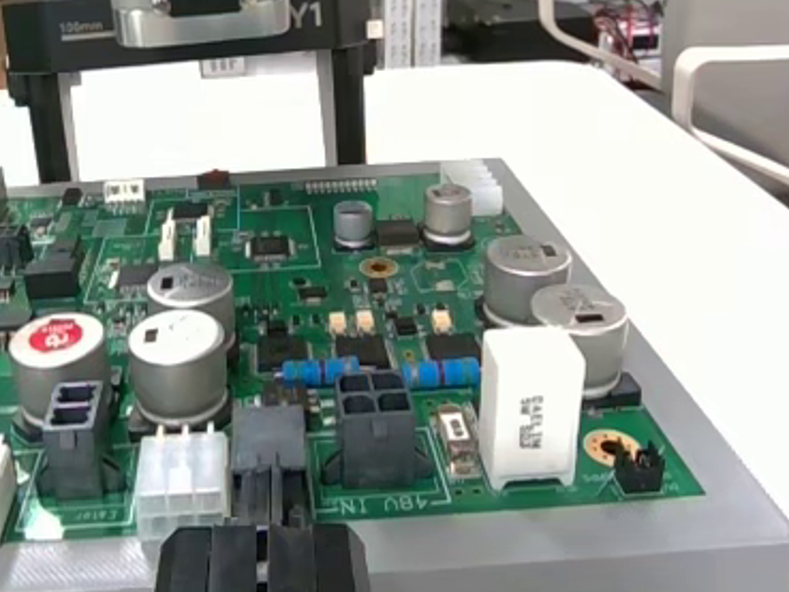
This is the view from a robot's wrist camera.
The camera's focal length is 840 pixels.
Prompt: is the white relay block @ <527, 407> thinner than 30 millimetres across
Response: Yep.

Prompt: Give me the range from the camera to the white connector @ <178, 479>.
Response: Its depth is about 134 millimetres.

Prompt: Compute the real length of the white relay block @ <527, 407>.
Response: It's about 26 millimetres long.

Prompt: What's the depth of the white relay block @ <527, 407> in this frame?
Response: Roughly 135 millimetres from the viewpoint.

